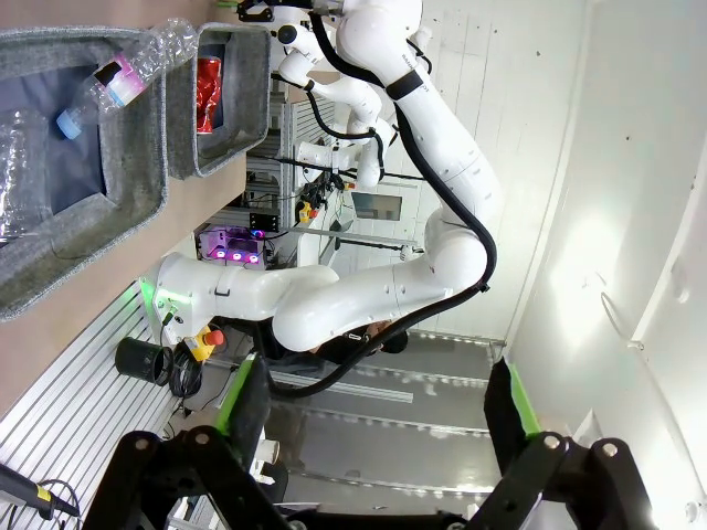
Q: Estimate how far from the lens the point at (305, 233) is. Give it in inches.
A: 77.7 in
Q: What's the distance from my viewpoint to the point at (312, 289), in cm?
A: 77.7 cm
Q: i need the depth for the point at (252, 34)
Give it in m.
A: 0.631 m
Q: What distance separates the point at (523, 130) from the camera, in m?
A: 2.959 m
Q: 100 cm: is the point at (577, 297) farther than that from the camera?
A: yes
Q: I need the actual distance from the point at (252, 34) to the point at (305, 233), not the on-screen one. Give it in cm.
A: 136.6 cm
